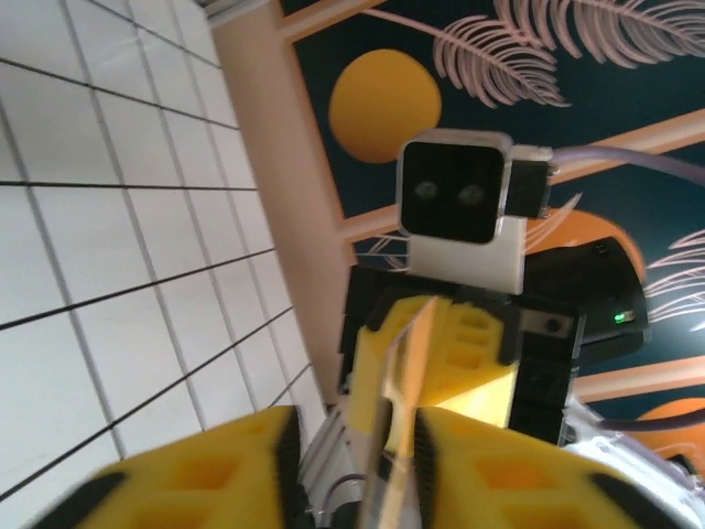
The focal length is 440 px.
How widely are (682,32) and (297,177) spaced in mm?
591

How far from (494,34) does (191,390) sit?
2.112 ft

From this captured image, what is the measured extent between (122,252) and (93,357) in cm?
10.4

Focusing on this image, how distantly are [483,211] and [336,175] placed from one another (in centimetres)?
58.4

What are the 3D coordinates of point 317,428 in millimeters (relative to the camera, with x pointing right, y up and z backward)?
(-53, -259, -700)

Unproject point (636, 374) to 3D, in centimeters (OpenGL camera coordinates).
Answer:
(44.2, -16.6, -66.7)

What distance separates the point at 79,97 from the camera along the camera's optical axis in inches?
15.82

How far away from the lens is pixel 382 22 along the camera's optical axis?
68.8 cm

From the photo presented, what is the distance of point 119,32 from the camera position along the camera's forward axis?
479 mm

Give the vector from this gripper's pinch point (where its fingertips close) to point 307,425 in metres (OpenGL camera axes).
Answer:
(-0.067, -0.210, -0.575)

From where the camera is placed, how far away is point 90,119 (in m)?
0.408

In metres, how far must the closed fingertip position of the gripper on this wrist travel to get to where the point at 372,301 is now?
0.103

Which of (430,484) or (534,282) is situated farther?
(534,282)

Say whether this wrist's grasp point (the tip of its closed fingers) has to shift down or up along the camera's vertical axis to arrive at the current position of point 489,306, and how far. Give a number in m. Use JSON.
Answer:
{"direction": "up", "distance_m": 0.019}

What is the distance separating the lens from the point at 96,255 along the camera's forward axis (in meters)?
0.376

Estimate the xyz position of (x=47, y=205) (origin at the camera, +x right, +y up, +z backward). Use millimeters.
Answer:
(-241, 49, -343)

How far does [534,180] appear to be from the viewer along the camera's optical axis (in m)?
0.171

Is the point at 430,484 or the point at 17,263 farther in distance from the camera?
the point at 17,263

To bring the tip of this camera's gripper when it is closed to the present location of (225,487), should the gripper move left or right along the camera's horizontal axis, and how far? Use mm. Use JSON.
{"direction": "left", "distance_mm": 20}

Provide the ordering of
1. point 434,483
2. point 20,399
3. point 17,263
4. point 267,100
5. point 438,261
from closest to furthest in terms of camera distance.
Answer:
point 434,483, point 438,261, point 20,399, point 17,263, point 267,100

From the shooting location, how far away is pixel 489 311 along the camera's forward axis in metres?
0.160

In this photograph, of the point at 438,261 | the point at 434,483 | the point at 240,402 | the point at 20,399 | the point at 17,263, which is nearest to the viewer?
the point at 434,483

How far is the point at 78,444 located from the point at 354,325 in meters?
0.256

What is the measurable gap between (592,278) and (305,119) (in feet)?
1.977

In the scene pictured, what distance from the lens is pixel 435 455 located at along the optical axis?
7.0 centimetres

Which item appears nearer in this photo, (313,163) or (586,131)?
(586,131)

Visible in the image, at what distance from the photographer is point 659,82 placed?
0.604 meters
